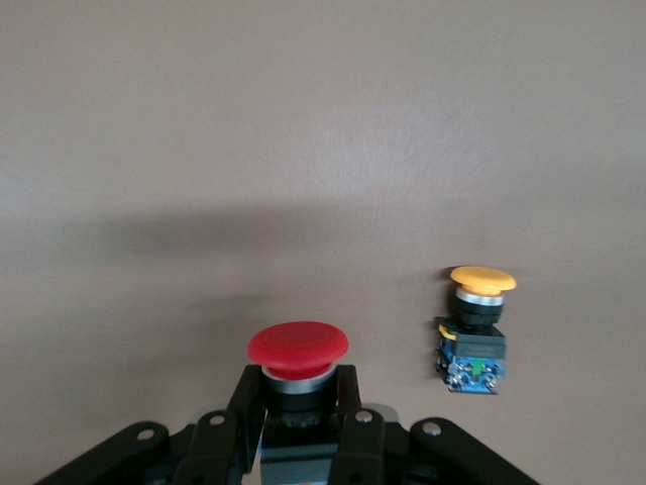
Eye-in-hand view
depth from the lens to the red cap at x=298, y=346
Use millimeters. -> 145 millimeters
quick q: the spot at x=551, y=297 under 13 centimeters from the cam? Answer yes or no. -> No
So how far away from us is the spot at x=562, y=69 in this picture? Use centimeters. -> 24.3 centimeters
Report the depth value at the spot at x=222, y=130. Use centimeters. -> 23.9 centimeters
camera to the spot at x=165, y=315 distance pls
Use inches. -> 9.9 inches
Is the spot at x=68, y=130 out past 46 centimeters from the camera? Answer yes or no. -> No
